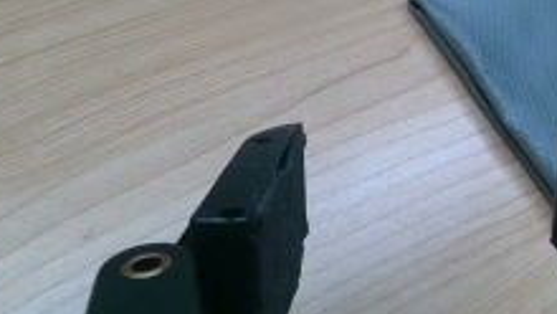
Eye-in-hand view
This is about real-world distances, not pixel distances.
The segment joining pixel (x=168, y=16) and pixel (x=348, y=175) has a length of 9.1 centimetres.
The estimated depth of pixel (x=244, y=94) from the camera is 18.7 centimetres.
In this image, the depth of pixel (x=168, y=16) is roughly 20.8 centimetres.
The distance between the camera and pixel (x=155, y=272) comes out to 6.9 centimetres.
